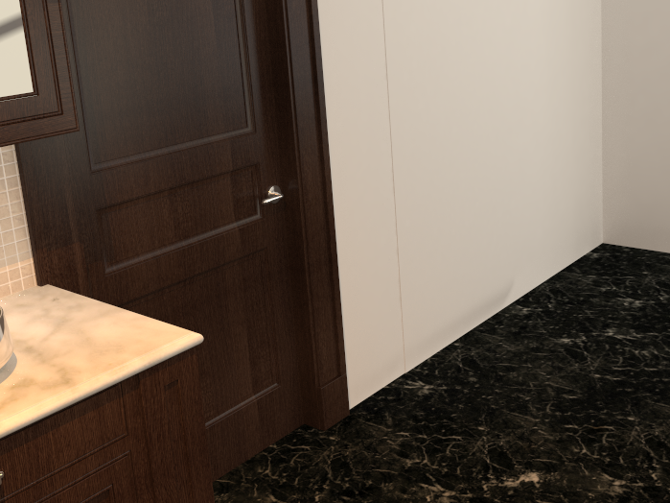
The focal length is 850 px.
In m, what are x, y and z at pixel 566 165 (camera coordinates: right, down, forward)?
(1.25, -0.46, 4.52)

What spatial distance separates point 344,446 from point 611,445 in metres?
0.93

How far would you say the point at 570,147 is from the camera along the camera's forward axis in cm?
453

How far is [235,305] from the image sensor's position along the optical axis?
116 inches

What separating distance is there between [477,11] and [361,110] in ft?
2.94

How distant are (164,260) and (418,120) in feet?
4.25

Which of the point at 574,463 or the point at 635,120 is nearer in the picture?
the point at 574,463

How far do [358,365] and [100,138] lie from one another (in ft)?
4.73

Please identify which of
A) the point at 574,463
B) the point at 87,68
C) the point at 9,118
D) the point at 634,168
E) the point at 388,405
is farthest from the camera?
the point at 634,168

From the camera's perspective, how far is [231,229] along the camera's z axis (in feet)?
9.39

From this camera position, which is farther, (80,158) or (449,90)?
(449,90)

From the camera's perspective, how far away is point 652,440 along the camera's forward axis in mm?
3000

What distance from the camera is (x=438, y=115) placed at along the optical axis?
11.6 feet

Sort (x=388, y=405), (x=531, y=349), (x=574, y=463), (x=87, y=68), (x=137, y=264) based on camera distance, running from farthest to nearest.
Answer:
(x=531, y=349) → (x=388, y=405) → (x=574, y=463) → (x=137, y=264) → (x=87, y=68)

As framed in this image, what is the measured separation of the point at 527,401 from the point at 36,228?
6.50 feet

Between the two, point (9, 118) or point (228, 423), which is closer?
point (9, 118)

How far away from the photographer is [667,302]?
4107 millimetres

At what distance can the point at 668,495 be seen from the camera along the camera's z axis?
270 centimetres

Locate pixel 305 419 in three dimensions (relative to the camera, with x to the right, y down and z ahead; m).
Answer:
(-0.11, 0.63, 3.29)

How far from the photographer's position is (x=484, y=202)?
3922mm

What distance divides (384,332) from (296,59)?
3.99 ft

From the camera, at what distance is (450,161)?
3.66 metres

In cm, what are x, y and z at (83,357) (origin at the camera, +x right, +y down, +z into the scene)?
(-52, 22, 180)
